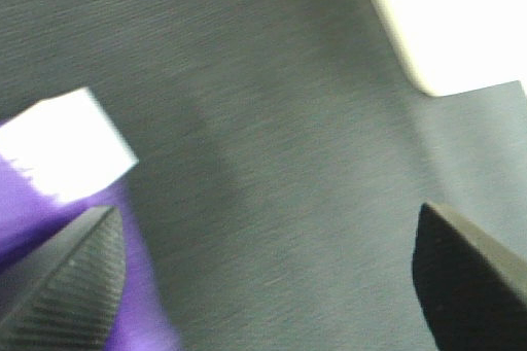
[request] The small white tag at (60,143) is how far from the camera? Roughly is fine.
[reply] 14 cm
[request] Operator question: is the small white tag at (60,143) on the right of the gripper?
[reply] No
